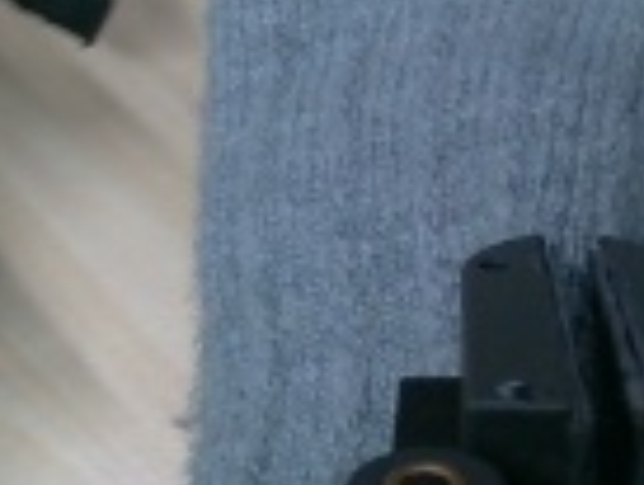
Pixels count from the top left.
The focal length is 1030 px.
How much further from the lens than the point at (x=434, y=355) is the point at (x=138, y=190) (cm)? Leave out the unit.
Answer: 10.1
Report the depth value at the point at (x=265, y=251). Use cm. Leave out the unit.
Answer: 15.4
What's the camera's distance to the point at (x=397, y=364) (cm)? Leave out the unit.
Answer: 13.3
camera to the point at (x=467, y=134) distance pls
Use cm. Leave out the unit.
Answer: 14.4
